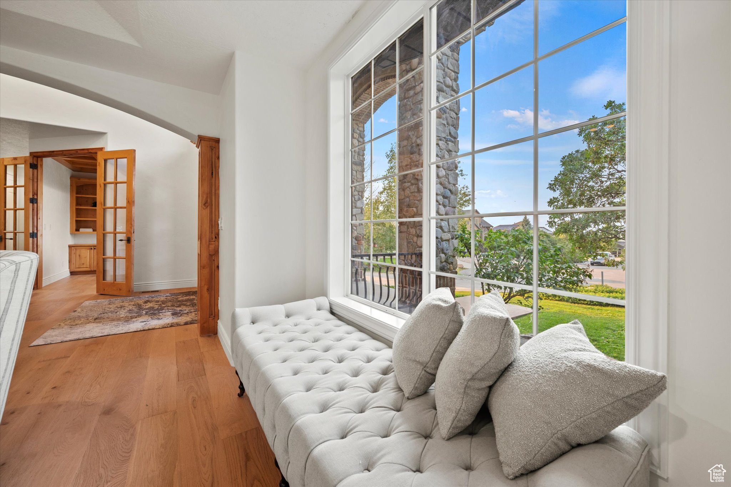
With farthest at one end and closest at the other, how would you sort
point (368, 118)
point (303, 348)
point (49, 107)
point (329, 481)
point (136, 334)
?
point (49, 107) → point (136, 334) → point (368, 118) → point (303, 348) → point (329, 481)

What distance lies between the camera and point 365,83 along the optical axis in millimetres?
2383

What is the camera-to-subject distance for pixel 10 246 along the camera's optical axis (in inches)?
211

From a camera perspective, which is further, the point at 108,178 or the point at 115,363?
the point at 108,178

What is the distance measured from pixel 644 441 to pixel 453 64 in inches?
68.0

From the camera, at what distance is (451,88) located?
1.69 meters

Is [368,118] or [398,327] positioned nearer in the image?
[398,327]

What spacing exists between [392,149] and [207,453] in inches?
78.7

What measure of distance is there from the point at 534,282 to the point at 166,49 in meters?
3.09

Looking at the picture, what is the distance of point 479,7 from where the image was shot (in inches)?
59.5

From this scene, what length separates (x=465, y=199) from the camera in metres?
1.59

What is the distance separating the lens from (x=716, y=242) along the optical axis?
741 mm

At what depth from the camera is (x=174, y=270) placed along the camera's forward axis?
5.76 m

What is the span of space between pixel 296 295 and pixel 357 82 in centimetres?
186

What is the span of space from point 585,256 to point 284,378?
127 centimetres

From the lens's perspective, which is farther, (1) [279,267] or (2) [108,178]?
(2) [108,178]

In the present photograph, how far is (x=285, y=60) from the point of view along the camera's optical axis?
104 inches

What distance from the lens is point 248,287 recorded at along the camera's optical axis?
253cm

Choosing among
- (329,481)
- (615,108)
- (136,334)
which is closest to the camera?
(329,481)

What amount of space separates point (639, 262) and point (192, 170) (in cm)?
665

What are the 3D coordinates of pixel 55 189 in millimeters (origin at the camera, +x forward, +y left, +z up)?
(6152, 6112, 1057)

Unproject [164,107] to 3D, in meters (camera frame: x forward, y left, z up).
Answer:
(3.07, 1.98, 1.33)

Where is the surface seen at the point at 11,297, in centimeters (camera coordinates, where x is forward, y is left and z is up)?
(114, 129, -20)
